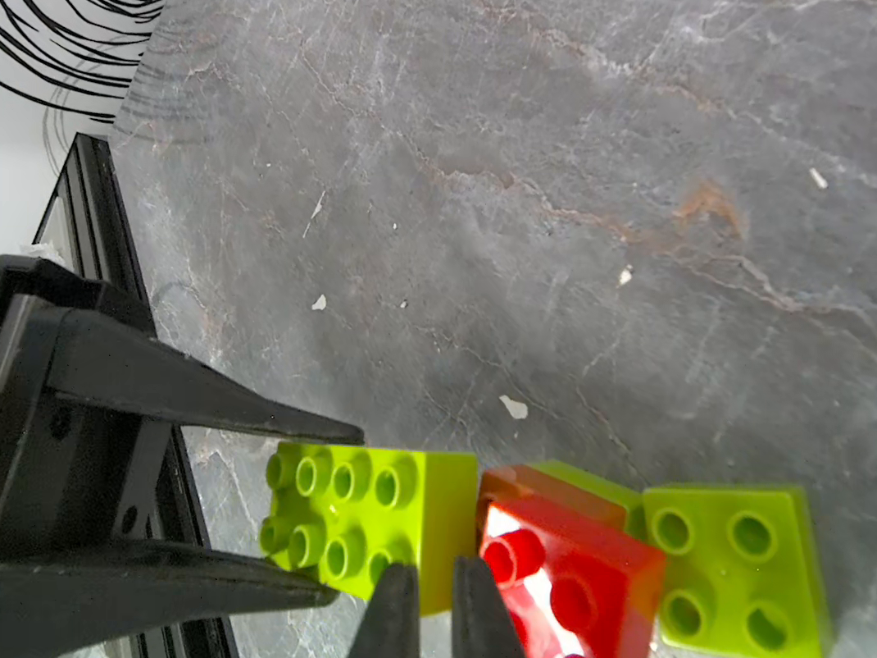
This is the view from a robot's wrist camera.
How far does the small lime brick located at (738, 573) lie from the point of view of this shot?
11.7 centimeters.

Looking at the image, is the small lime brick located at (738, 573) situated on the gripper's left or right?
Right.

